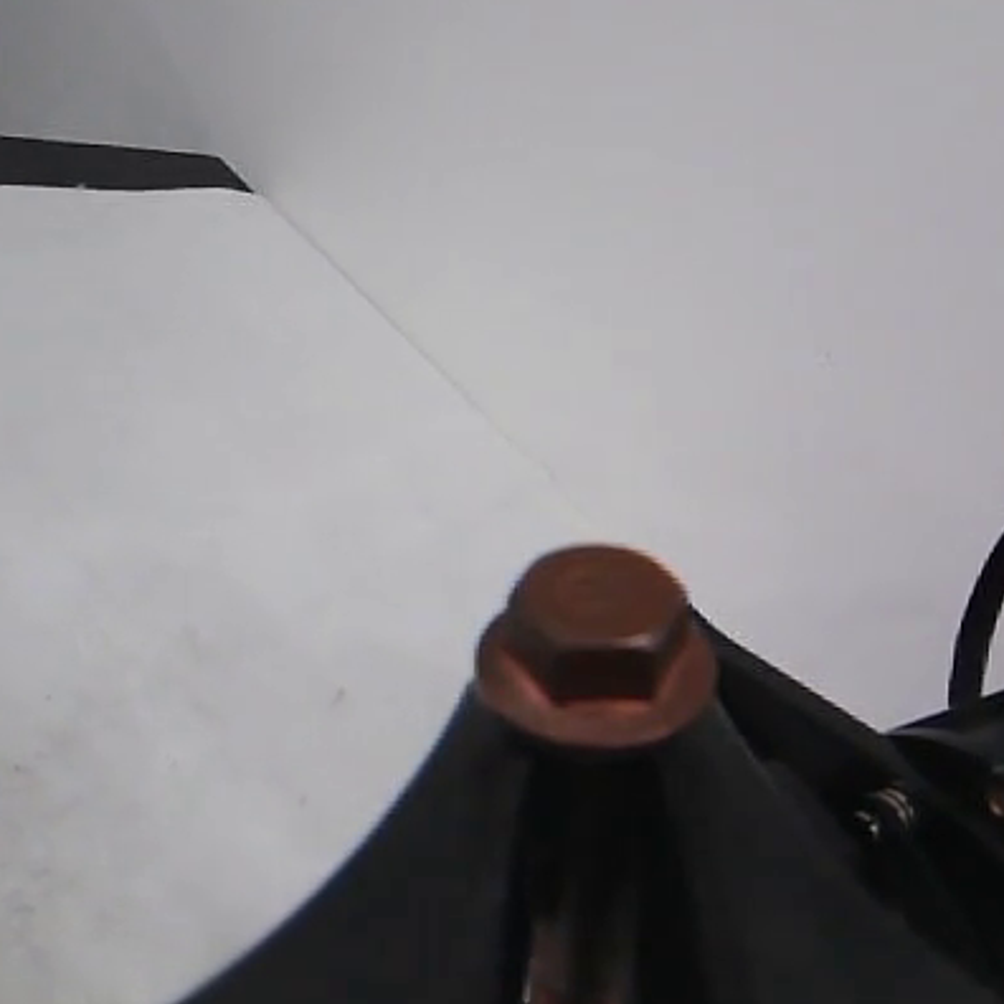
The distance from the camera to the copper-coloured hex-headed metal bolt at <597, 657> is 3.8 inches.
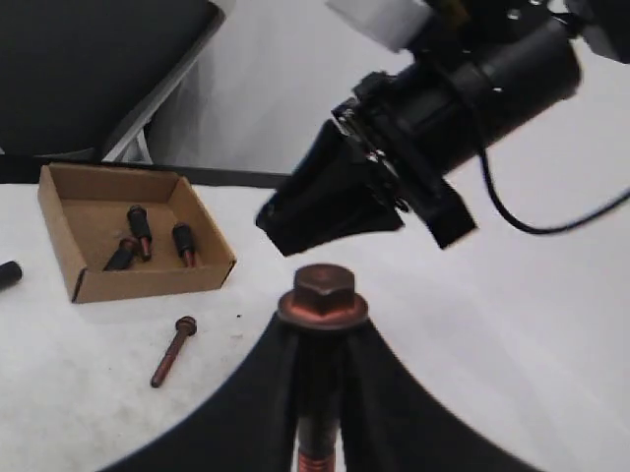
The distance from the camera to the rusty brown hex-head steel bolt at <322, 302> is 3.9 inches.
